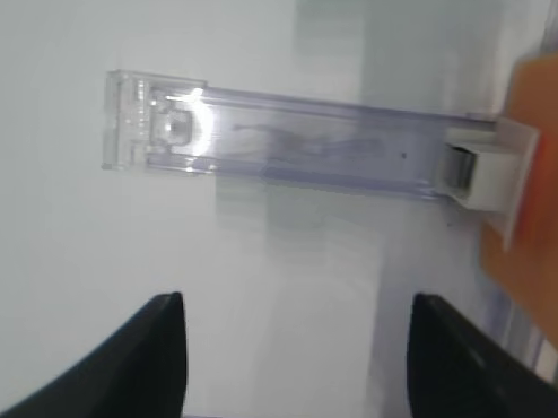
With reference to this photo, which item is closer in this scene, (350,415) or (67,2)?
(67,2)

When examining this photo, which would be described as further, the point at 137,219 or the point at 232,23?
the point at 137,219

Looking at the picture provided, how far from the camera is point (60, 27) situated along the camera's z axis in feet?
0.71

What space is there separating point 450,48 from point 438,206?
0.06 meters

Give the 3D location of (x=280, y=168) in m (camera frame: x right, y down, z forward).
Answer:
(0.001, -0.017, 0.229)

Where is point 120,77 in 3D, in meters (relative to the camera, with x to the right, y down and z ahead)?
(-0.063, -0.052, 0.220)

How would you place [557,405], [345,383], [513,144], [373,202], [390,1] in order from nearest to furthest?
1. [557,405]
2. [513,144]
3. [390,1]
4. [373,202]
5. [345,383]

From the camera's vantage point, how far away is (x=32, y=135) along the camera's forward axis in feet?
0.75

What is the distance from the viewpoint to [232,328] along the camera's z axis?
250mm

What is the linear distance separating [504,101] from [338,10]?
2.94 inches

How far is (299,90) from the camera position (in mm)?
219

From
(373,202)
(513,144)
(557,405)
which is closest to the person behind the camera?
(557,405)

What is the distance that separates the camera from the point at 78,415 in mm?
74

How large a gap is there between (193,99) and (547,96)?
12.9cm

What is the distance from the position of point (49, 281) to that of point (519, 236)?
19.1 cm

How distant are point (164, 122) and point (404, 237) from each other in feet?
0.36

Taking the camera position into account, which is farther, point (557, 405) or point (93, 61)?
point (93, 61)

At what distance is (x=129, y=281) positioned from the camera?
0.24 m

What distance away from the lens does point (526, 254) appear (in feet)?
0.56

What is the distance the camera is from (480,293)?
0.24 m

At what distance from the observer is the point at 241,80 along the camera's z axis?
219mm

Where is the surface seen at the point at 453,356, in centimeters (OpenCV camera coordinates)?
(2.9, 2.4, 9.2)

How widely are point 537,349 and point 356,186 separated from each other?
109 millimetres
